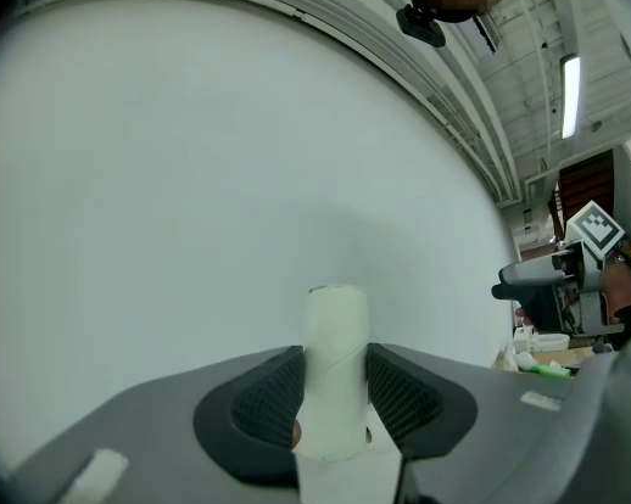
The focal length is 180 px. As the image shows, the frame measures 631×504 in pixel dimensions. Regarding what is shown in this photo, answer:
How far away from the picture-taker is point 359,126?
554 mm

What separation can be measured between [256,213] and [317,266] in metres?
0.14

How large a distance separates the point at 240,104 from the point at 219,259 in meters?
0.36

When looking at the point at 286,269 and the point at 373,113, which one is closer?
the point at 286,269

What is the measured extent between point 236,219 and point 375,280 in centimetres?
31.1

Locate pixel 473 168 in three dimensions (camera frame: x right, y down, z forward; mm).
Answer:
(1742, -970, 1524)

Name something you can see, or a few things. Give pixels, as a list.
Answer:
- bare old tube (338,324)
- high ribbed ceiling (350,18)
- strip light (570,96)

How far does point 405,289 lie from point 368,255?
0.494 feet

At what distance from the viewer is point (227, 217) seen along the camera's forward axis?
11.17 inches

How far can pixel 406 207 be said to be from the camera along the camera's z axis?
55.0 centimetres

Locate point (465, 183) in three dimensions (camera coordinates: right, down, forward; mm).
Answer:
(1160, -557, 1111)

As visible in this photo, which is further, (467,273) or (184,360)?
(467,273)

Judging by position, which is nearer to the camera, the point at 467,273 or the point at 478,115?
the point at 467,273

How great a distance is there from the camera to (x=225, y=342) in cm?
23.6

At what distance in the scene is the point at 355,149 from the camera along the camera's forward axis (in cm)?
49.6

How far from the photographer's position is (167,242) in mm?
232

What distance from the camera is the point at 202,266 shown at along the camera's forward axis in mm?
250

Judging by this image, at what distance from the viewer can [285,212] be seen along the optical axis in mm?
336
